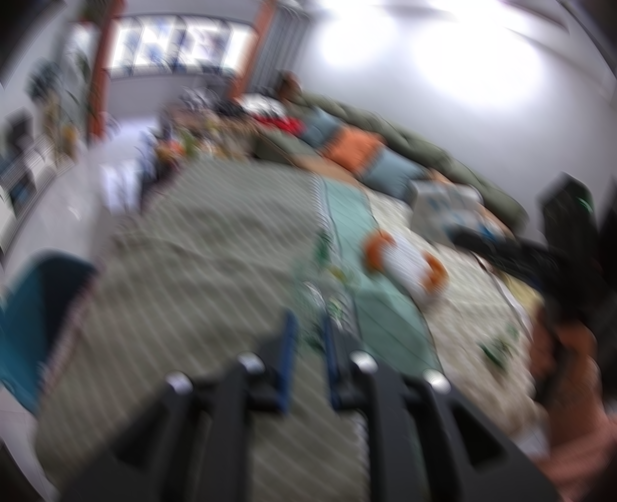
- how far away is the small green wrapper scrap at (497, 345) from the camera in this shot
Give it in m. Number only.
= 0.231
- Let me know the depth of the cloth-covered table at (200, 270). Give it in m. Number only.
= 0.169
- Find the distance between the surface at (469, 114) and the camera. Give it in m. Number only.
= 1.265
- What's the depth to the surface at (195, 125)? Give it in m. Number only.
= 1.407
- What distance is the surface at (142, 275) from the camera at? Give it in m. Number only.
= 0.144
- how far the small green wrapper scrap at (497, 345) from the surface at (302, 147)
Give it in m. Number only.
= 1.953
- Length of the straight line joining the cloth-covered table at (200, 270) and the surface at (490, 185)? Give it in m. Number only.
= 1.688
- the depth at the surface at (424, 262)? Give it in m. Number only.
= 0.287
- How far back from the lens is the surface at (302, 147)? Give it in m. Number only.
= 1.848
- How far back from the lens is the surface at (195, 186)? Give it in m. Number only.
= 0.253
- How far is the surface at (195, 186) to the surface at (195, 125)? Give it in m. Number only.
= 1.622
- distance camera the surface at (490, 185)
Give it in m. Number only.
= 1.164
